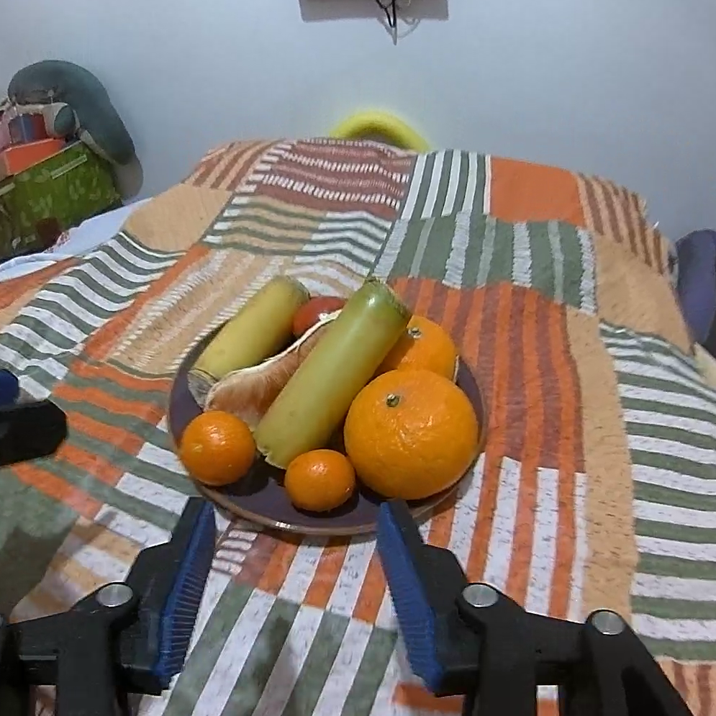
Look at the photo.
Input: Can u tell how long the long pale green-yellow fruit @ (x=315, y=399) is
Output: At its longest, the long pale green-yellow fruit @ (x=315, y=399) measures roughly 4.2 inches.
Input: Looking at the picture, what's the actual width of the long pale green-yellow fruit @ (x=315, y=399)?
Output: From the image, the width of the long pale green-yellow fruit @ (x=315, y=399) is estimated at 1.3 inches.
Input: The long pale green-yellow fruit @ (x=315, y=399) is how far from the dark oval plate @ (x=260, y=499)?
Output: A string stretched from the dark oval plate @ (x=260, y=499) to the long pale green-yellow fruit @ (x=315, y=399) would measure 2.3 inches.
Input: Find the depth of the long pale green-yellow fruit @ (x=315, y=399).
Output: In this image, the depth of the long pale green-yellow fruit @ (x=315, y=399) is roughly 8.8 inches.
